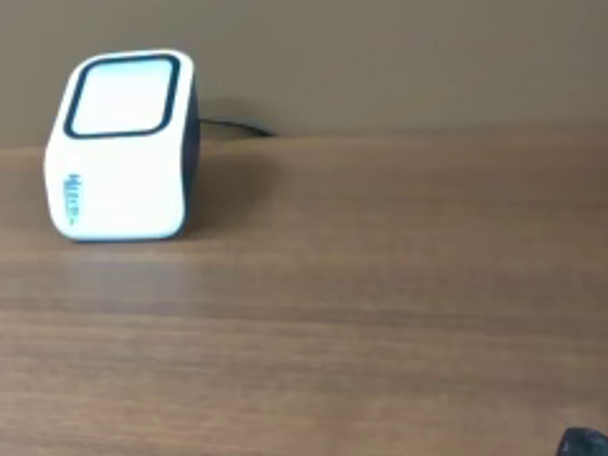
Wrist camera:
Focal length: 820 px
Input: How far is point (135, 419) from where the picture was taken (mm)? Digits only.
Output: 380
Input: From where the camera stands, is point (596, 206) or point (168, 315) closer?
Output: point (168, 315)
Input: Tell me how much more distant point (469, 138) is than point (307, 386). Give it in mm. Digits only.
Output: 226
Input: Point (404, 196) is how far from point (307, 386) (mm)? Digits only.
Output: 193
Input: Please report the distance between the lens and point (295, 452). Give it in mm. Digits only.
Output: 359
Input: Judging from the image, how far is point (135, 419) from point (168, 315) (mm)? Digits only.
Output: 80
Input: Please determine how far apart point (295, 452) and point (469, 138) are. Give it in mm. Digits only.
Output: 331
